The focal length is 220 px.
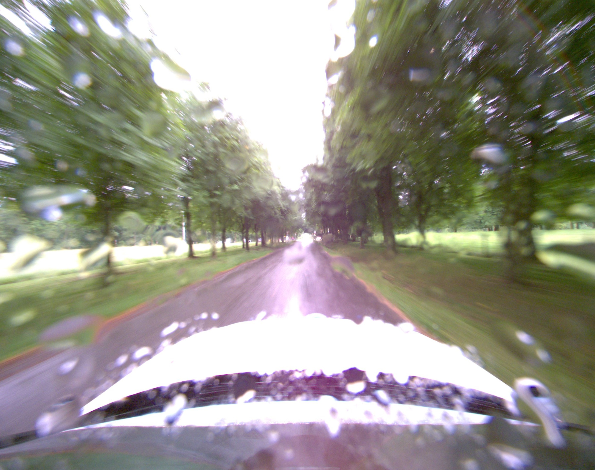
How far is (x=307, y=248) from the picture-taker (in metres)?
27.2

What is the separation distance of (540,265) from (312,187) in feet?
43.3

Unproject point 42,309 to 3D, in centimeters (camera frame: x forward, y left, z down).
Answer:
(580, 677, 196)

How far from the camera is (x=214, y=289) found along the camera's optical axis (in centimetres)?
682

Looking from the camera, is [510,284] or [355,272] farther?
[355,272]

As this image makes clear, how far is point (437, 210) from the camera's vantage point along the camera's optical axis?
70.9 feet

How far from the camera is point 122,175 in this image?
8.67 meters

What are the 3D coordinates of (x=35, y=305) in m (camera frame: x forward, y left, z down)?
(6.29, 7.54, 1.99)

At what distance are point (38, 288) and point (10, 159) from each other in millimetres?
8382

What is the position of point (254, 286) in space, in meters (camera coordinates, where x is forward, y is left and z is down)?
(6.93, 1.47, 1.64)

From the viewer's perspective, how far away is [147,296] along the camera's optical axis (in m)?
6.01

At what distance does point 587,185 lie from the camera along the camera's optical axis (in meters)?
12.3

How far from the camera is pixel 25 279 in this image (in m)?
13.9

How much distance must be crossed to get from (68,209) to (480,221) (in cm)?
7609

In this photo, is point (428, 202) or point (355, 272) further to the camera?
point (428, 202)

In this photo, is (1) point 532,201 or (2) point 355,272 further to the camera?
(1) point 532,201

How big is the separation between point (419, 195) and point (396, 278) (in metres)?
13.9

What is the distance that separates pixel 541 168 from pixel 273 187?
19.8 meters

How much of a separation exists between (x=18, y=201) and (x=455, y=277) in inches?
770

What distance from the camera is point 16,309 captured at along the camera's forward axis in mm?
6070

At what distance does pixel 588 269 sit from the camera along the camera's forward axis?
8.60 meters

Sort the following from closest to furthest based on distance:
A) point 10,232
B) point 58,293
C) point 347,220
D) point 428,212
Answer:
point 58,293
point 428,212
point 347,220
point 10,232

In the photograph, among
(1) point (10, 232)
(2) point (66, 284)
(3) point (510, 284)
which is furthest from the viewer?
(1) point (10, 232)
